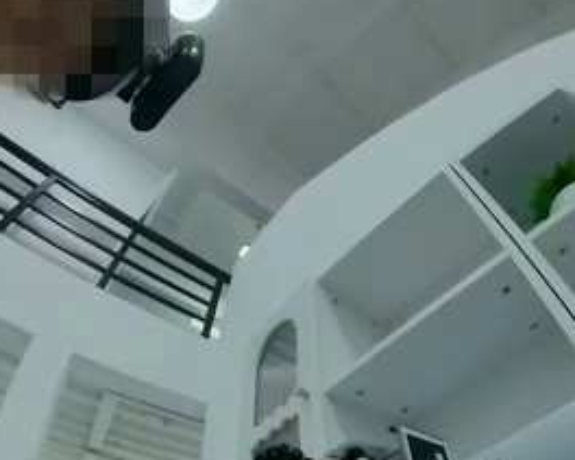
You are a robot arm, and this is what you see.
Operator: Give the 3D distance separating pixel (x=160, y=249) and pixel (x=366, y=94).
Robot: Around 119.0 in.
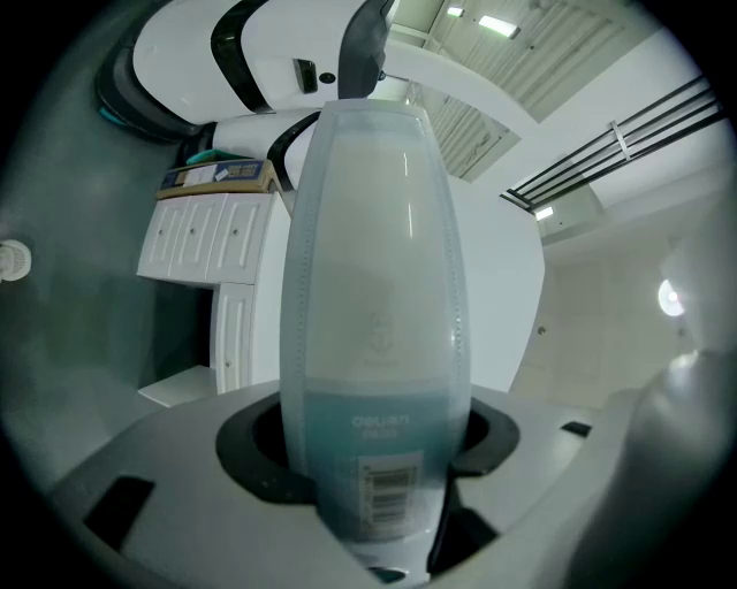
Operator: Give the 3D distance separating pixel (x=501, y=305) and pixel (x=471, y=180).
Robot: Around 53.5 in.
